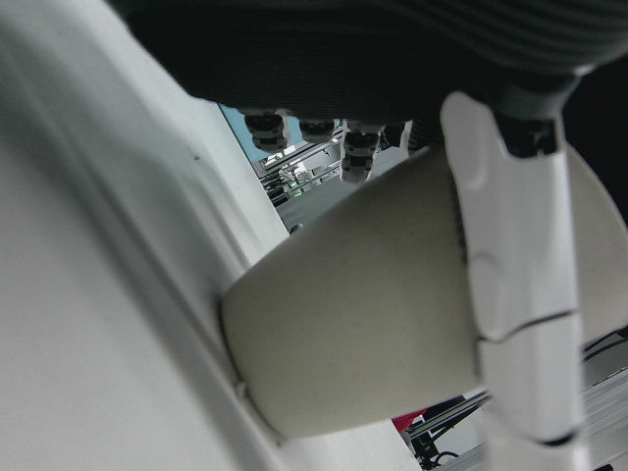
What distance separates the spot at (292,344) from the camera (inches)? Approximately 4.6 in.
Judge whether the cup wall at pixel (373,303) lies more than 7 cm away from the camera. yes
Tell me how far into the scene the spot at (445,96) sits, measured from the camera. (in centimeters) I'd say 8.2 cm.
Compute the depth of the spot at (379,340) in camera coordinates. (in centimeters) That's 10.9 cm.
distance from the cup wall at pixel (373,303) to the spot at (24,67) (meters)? approx 0.095 m
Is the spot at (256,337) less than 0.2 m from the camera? yes
